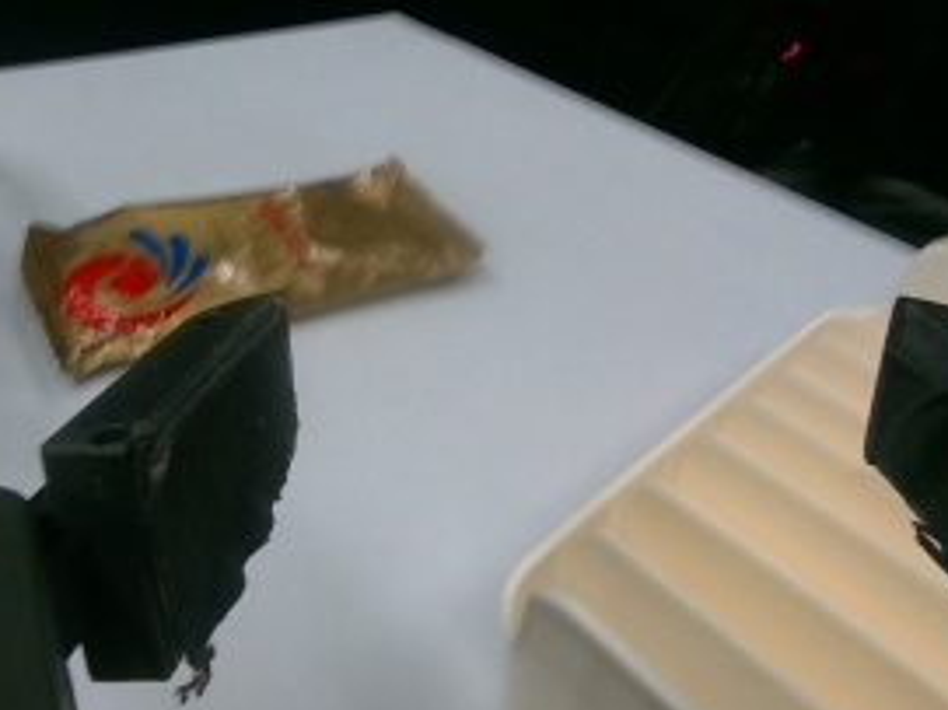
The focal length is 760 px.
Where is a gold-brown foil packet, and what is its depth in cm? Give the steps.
Location: (351, 239)
Endpoints: (38, 306), (433, 199)
Apparent size = √((433 - 38)² + (306 - 199)²) = 409 px
Real size ≈ 18.6 cm
Distance = focal length · real size / apparent size = 760 · 18.6 / 409 = 34.6 cm
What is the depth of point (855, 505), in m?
0.229
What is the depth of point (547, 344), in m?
0.356
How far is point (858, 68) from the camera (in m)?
2.021
